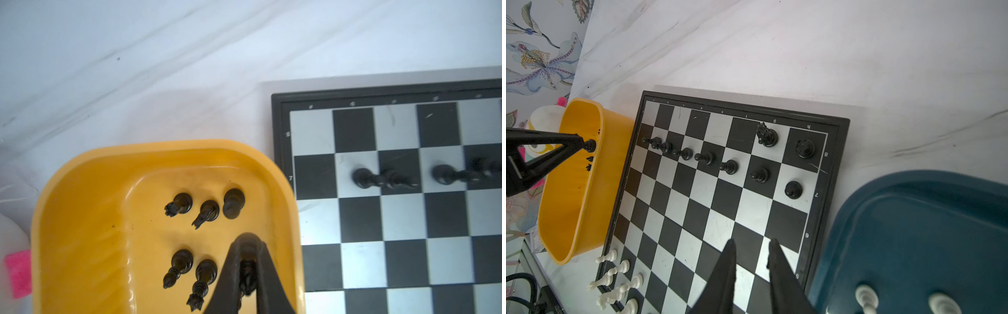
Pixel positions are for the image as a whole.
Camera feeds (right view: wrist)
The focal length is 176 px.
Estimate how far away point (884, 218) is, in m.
0.148
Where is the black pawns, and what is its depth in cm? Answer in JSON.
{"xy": [730, 167], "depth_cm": 19.2}
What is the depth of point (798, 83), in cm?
20.2
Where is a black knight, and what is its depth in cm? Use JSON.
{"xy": [767, 136], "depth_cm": 17.0}
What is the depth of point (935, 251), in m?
0.133
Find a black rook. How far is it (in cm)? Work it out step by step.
Pixel: (805, 147)
Endpoints: (795, 149), (815, 149)
Size in the image = 815 - 795 = 20 px
True size ≈ 1.8 cm
Depth = focal length * true size / size in the image = 176 * 1.8 / 20 = 15.8 cm
